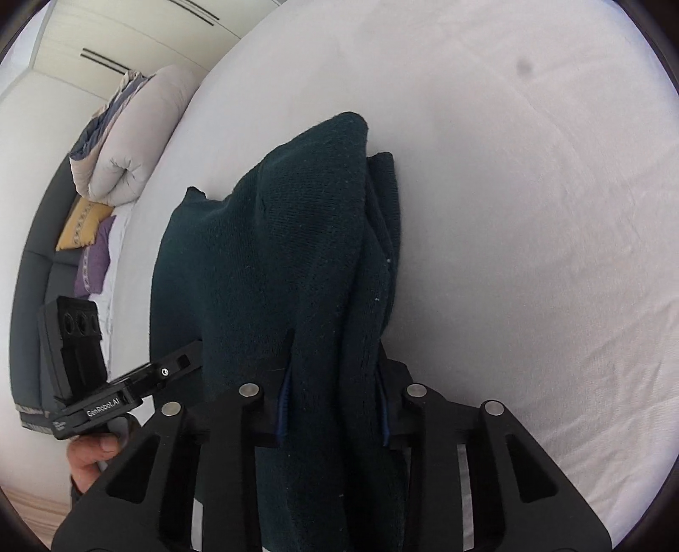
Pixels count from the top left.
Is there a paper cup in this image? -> Nope
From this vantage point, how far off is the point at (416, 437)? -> Approximately 0.060 m
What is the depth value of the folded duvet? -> Approximately 0.601 m
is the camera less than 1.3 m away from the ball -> Not in frame
